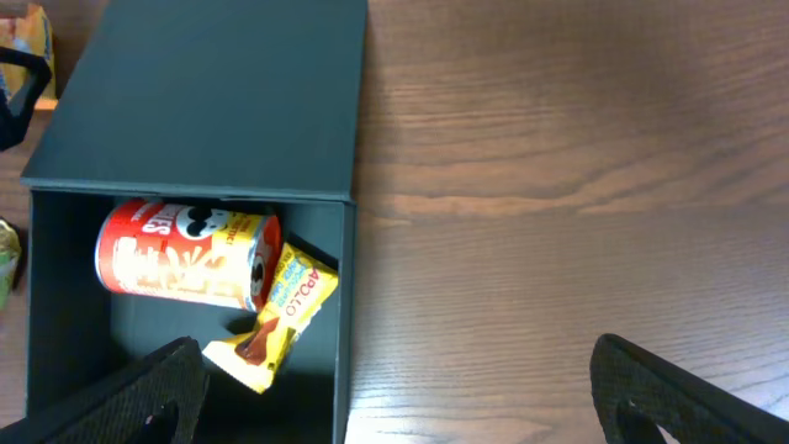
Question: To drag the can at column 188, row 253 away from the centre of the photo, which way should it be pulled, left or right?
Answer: Left.

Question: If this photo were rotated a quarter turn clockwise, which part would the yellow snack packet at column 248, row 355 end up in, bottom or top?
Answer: Top.

